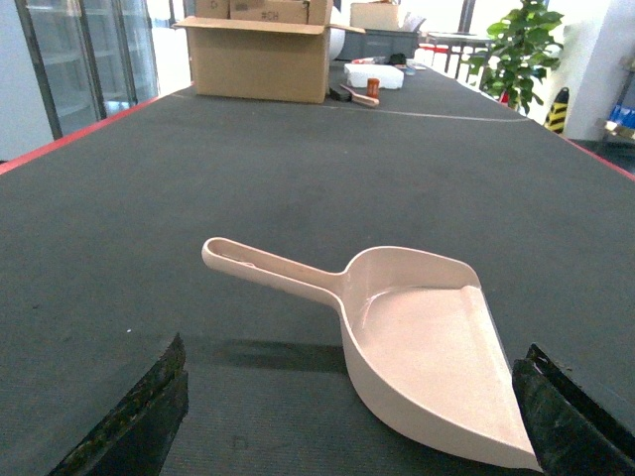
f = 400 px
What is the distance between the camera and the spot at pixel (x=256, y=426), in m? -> 0.294 m
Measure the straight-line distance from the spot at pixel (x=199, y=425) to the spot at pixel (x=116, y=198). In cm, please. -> 48.1 cm
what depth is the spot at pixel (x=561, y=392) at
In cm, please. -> 8.4 cm
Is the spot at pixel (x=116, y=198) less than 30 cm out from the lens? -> No
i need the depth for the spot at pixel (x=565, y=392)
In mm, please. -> 83 mm
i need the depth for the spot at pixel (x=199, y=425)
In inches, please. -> 11.5 in
